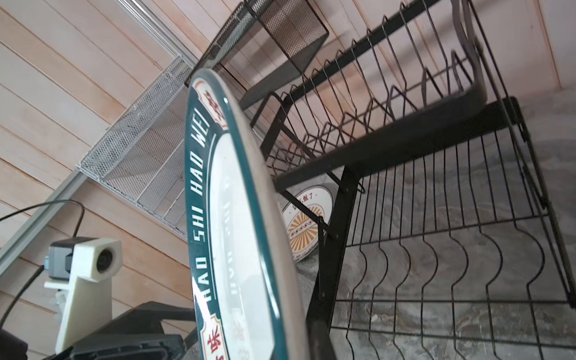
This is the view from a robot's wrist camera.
### Would you say the point at (161, 86) lies more than 100 cm from where the camera is?
No

### Tell me the distance between the camera and the point at (63, 202).
61.4 cm

### Can you tell how far the point at (28, 32) is from the camera?
62.8 cm

### At what distance from the camera does the point at (11, 271) appear?
57.7 cm

### camera to the point at (564, 187) distance pls
30.3 cm

### What is the depth value of the point at (130, 236)?
70.8 cm

### Is the point at (406, 320) less than 20 cm out from the lens?
No

